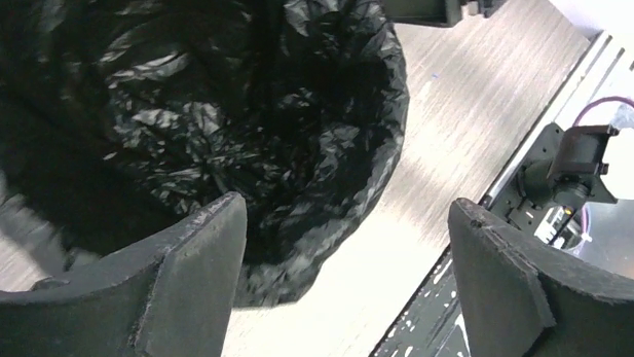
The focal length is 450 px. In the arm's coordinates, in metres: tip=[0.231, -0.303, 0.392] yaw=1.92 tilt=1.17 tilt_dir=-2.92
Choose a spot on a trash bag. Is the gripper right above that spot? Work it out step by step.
Trash bag: at (173, 71)
Where the gripper would land: (293, 235)
Offset right in the image ≈ -0.094 m
Offset up in the image ≈ 0.160 m
Image right, in the arm's axes = (cos(yaw), sin(yaw)) = (cos(1.92), sin(1.92)) = (-0.342, 0.940)
Image up, in the arm's axes = (-sin(yaw), cos(yaw)) = (-0.940, -0.342)
Move = offset right × image right + offset up × image up = -0.094 × (-0.342, 0.940) + 0.160 × (-0.940, -0.342) = (-0.118, -0.143) m
New position = tip + move = (0.231, -0.303) + (-0.118, -0.143) = (0.113, -0.446) m
Length of the move = √((-0.118)² + (-0.143)²) = 0.185 m
Lined up (within 0.02 m)? 0.185 ≥ 0.02, so no
